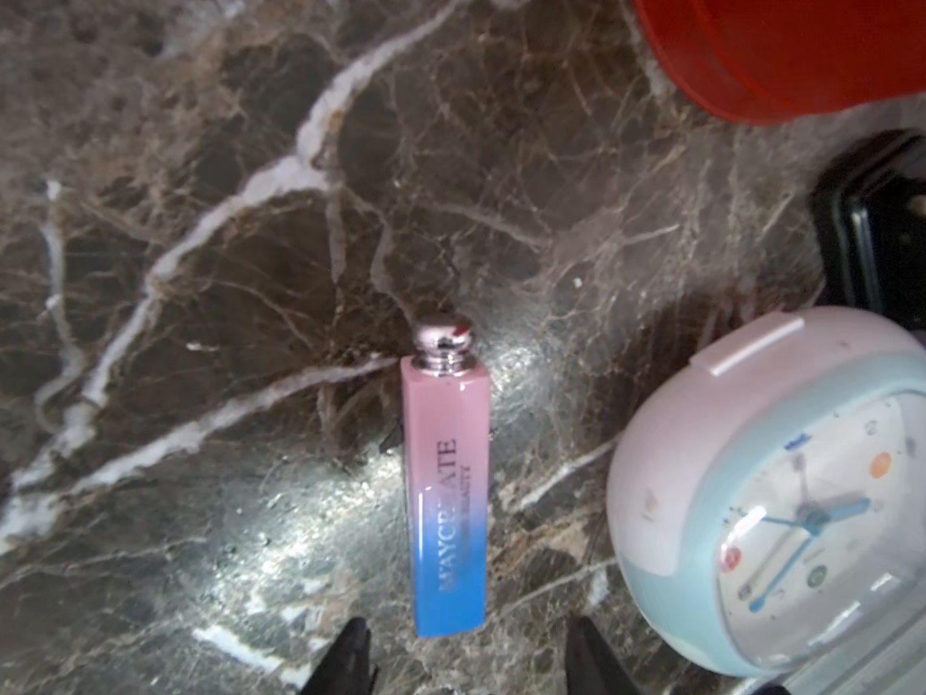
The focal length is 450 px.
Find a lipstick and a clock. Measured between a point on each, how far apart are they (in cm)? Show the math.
Lipstick: at (444, 496), depth: about 11.1 cm
Clock: at (788, 489), depth: about 12.6 cm
Difference across the image: about 9.6 cm
Depth difference = 12.6 - 11.1 = 1.5 cm
Distance = sqrt(difference across the image^2 + depth difference^2) = sqrt(9.6^2 + 1.5^2) = 9.7 cm
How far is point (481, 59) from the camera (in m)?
0.11
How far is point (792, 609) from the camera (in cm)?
14.2
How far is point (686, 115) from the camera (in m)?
0.12
